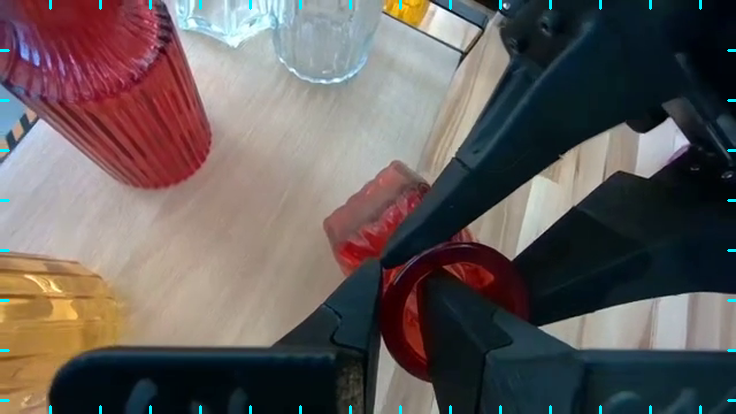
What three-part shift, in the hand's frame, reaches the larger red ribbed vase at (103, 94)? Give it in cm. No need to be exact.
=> Left: 10 cm; up: 5 cm; forward: 3 cm.
